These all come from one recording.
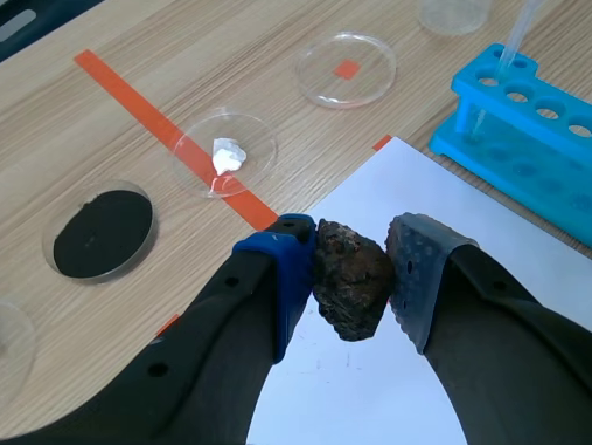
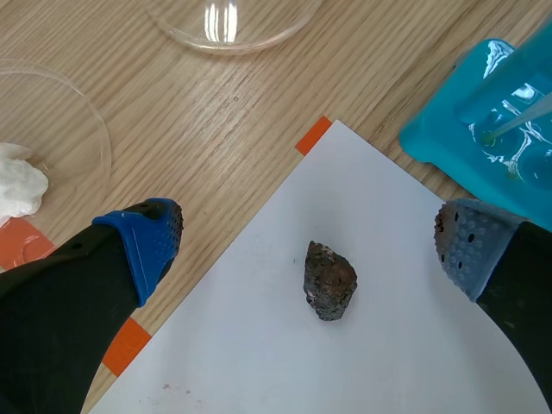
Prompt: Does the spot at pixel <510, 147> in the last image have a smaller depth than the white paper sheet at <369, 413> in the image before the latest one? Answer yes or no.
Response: yes

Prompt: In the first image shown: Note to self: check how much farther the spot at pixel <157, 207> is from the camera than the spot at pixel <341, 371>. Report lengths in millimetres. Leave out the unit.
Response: 89

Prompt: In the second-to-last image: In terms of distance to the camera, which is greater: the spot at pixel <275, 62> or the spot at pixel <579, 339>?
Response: spot at pixel <275, 62>

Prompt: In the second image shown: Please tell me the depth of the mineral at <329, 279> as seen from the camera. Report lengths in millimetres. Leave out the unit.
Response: 117

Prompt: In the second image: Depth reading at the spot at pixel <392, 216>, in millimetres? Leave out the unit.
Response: 139

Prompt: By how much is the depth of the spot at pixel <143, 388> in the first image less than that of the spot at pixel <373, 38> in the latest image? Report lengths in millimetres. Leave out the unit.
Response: 82

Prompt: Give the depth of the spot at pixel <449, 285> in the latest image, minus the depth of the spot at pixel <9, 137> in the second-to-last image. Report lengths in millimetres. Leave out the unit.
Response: -306

